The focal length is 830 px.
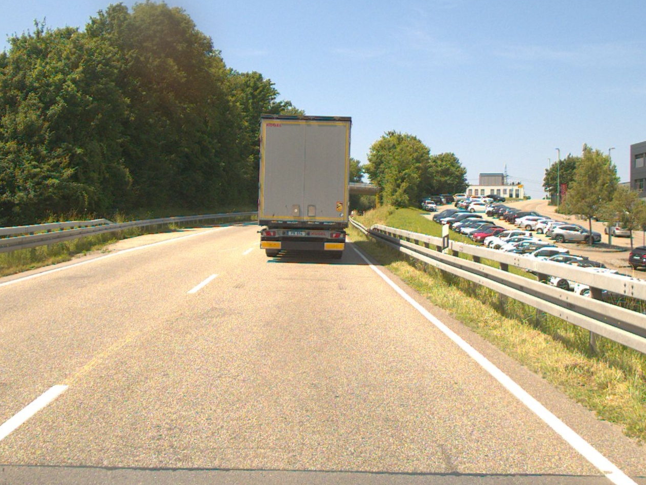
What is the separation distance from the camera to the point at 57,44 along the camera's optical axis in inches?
1908

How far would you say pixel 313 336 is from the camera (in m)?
10.6

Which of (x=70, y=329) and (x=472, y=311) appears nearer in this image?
(x=70, y=329)

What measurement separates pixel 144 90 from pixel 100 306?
51.4m

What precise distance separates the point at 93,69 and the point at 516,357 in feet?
144

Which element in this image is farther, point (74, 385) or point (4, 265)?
point (4, 265)

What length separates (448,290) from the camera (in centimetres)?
1567

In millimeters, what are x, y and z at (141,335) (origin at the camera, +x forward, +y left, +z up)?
(10263, 2240, -1098)

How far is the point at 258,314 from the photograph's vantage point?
12.7 meters

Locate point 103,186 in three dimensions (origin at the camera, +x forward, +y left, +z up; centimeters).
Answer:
(5102, 1354, 330)

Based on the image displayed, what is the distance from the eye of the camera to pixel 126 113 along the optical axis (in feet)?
171

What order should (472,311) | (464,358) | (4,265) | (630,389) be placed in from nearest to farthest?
(630,389), (464,358), (472,311), (4,265)

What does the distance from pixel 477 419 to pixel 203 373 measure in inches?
110

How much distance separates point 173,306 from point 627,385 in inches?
308

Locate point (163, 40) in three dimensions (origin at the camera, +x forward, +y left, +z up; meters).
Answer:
(64.55, 12.51, 15.06)

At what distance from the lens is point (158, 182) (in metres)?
61.0

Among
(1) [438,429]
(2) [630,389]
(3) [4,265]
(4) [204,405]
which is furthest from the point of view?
(3) [4,265]

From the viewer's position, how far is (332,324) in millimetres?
11697

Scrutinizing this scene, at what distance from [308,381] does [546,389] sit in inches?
86.1

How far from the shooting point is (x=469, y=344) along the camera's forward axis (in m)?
10.1

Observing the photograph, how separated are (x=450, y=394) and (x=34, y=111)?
40133 mm

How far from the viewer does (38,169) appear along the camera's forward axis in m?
41.6

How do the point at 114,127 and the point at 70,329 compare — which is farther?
the point at 114,127
